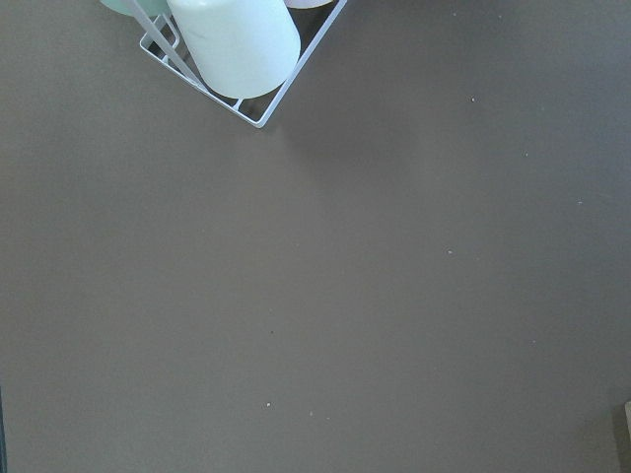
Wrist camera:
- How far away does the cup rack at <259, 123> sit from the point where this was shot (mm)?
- 397 millimetres.
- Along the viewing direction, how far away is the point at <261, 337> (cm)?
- 39.9 centimetres.
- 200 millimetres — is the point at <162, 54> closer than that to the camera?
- No.
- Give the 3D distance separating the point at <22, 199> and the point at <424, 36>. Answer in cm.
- 39.0 centimetres.
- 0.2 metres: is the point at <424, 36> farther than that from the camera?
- Yes.
